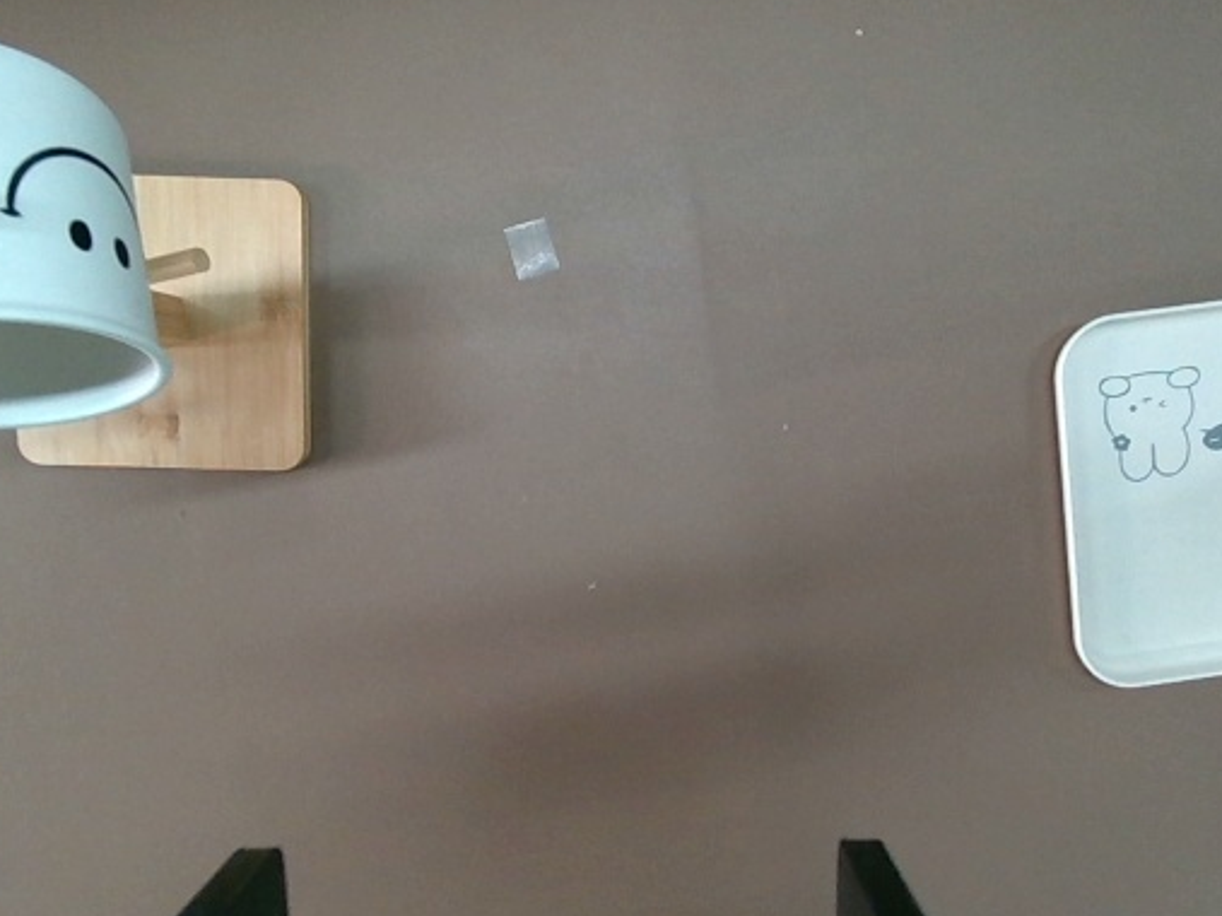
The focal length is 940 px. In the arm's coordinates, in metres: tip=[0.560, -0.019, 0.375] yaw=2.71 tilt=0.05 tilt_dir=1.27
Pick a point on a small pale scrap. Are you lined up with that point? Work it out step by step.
Small pale scrap: at (531, 247)
Where the gripper would land: (605, 530)
Offset right in the picture: about -0.039 m
Offset up in the picture: about 0.161 m
Picture right, in the arm's axes = (cos(yaw), sin(yaw)) = (cos(2.71), sin(2.71)) = (-0.908, 0.418)
Picture up, in the arm's axes = (-sin(yaw), cos(yaw)) = (-0.418, -0.908)
Move = offset right * picture right + offset up * picture up = -0.039 * (-0.908, 0.418) + 0.161 * (-0.418, -0.908) = (-0.032, -0.162) m
Target = tip + move = (0.560, -0.019) + (-0.032, -0.162) = (0.528, -0.181) m
Length of the move = sqrt((-0.032)^2 + (-0.162)^2) = 0.165 m
Lined up (within 0.02 m)? 0.165 >= 0.02, so no
